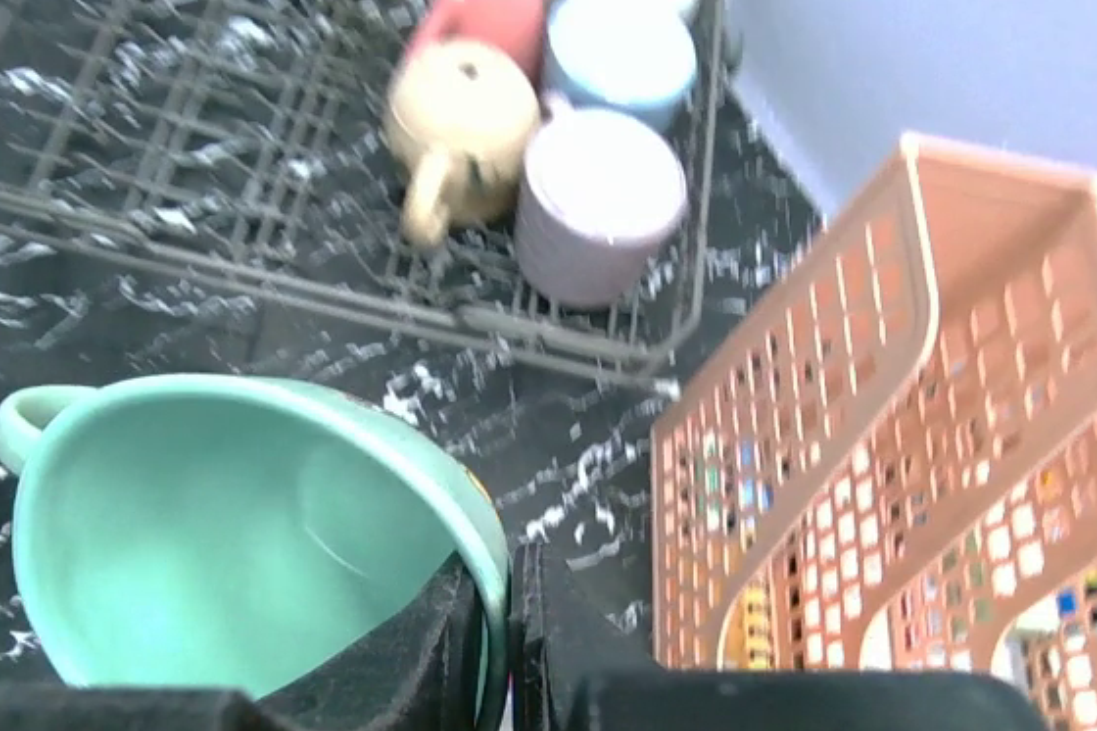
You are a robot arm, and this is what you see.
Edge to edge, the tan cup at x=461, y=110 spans 4 inches.
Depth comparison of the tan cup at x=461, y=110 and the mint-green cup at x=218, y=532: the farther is the tan cup.
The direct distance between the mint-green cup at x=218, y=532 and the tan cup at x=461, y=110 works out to 15 inches.
